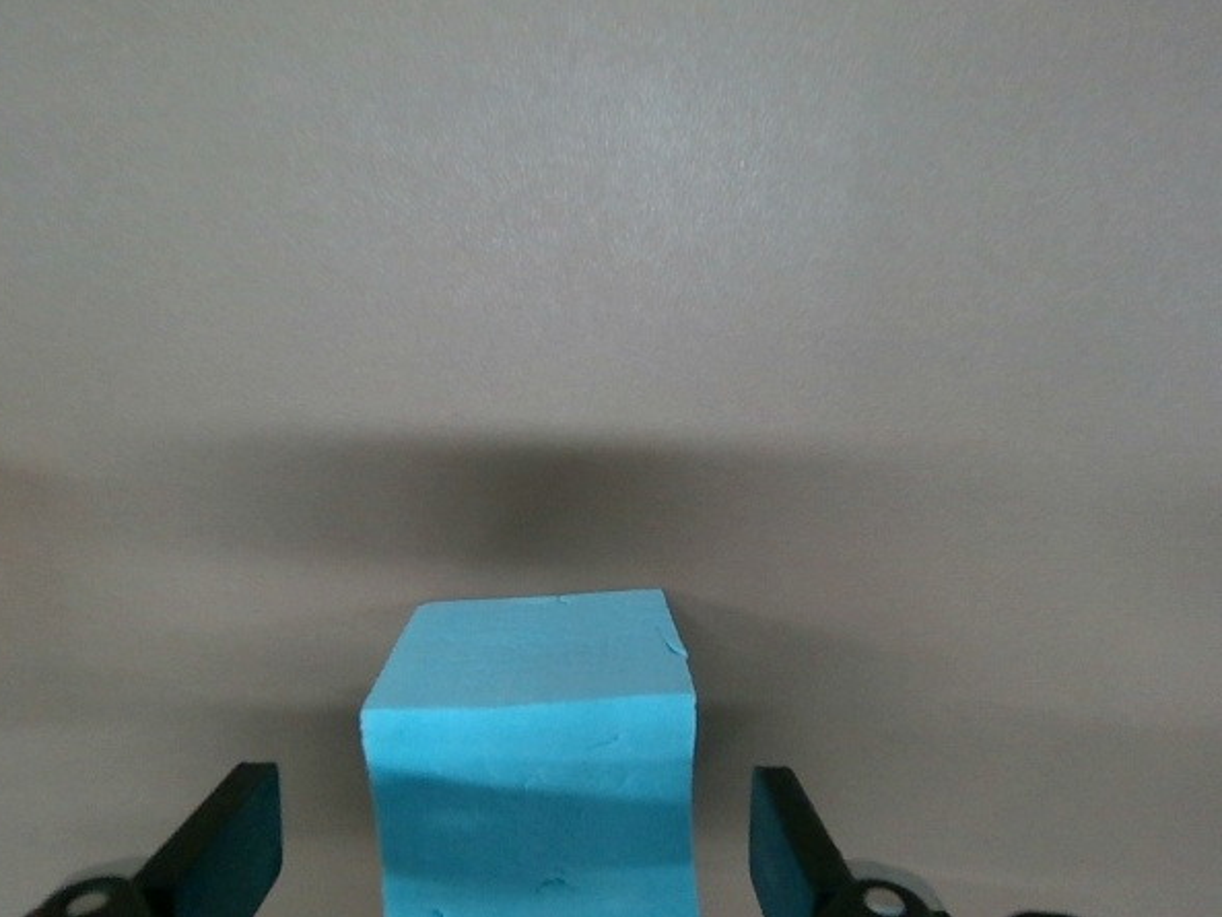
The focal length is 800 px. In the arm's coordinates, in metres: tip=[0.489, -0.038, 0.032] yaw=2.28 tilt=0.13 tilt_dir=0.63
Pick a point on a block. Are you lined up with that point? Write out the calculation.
Block: at (532, 794)
Where the gripper would land: (518, 784)
Gap right in the image: about 0.004 m
Gap up in the image: about 0.010 m
Image right, in the arm's axes = (cos(yaw), sin(yaw)) = (cos(2.28), sin(2.28)) = (-0.651, 0.759)
Image up, in the arm's axes = (-sin(yaw), cos(yaw)) = (-0.759, -0.651)
Move = gap right * image right + gap up * image up = 0.004 * (-0.651, 0.759) + 0.010 * (-0.759, -0.651) = (-0.010, -0.003) m
New position = tip + move = (0.489, -0.038) + (-0.010, -0.003) = (0.479, -0.041) m
Length of the move = sqrt((-0.010)^2 + (-0.003)^2) = 0.010 m
Lined up (within 0.02 m)? 0.010 < 0.02, so yes
